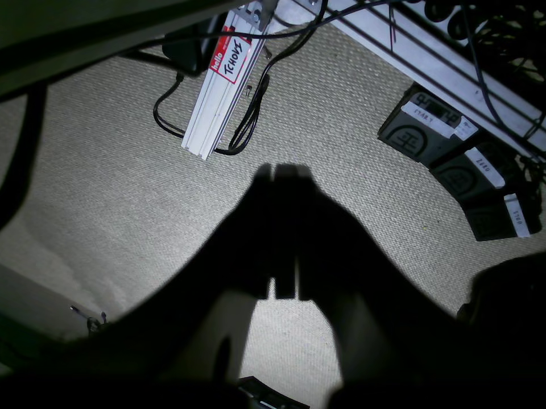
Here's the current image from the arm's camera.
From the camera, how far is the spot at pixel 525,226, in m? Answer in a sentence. The depth of the spot at pixel 525,226 is 0.531 metres.
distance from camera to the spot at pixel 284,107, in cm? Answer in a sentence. In this image, the depth of the spot at pixel 284,107 is roughly 59.8 centimetres.
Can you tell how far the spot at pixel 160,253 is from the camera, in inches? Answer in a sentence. The spot at pixel 160,253 appears at a camera distance of 39.3 inches.
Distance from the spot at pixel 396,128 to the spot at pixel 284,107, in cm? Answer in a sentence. The real-world distance between the spot at pixel 284,107 and the spot at pixel 396,128 is approximately 21.1 centimetres.
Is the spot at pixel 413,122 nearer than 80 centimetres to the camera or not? Yes
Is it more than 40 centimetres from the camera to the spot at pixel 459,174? Yes
